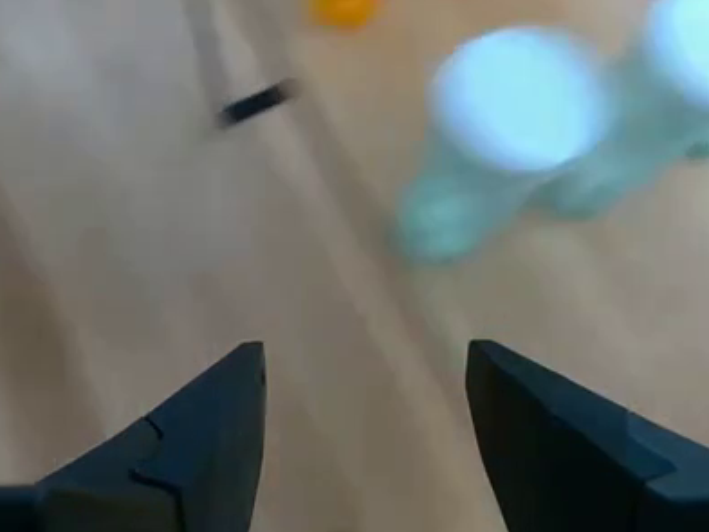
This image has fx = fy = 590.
Straight-line distance, the surface at (x=18, y=386) to the surface at (x=370, y=361): 16.8 centimeters.
From where the picture was taken, the surface at (x=370, y=361) is about 29.0 centimeters away.
The additional distance from the camera to the surface at (x=18, y=386), beyond the surface at (x=551, y=123), is 17.0 centimeters.
The 3D distance between the surface at (x=551, y=123) and the surface at (x=500, y=321) comes to 6.5 centimeters.
The vector from the surface at (x=266, y=289) to the surface at (x=345, y=476) has a length of 9.8 centimeters.
From the viewpoint of this photo, the surface at (x=345, y=476) is 27.3 centimeters away.
Along the camera's viewing axis, the surface at (x=500, y=321) is 14.9 centimeters out.
